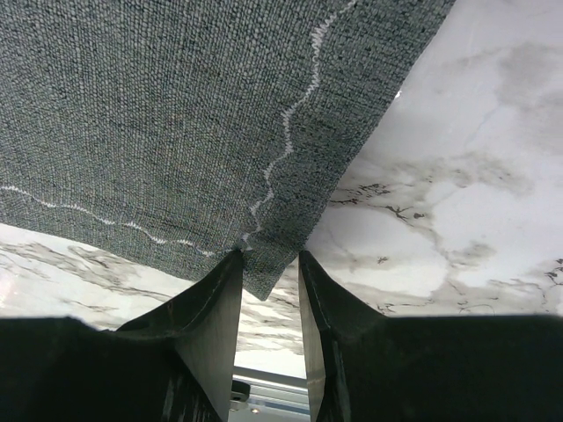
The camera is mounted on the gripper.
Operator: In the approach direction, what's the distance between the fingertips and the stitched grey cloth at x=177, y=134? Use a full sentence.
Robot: Moving straight along its axis, the tool tip reaches the level of the stitched grey cloth at x=177, y=134 after 0.7 centimeters.
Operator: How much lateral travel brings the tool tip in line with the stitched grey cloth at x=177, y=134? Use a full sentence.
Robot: For the fingers to line up with the stitched grey cloth at x=177, y=134, the hand should shift 2.7 centimeters left.
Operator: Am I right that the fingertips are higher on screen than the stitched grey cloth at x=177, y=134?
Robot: No.
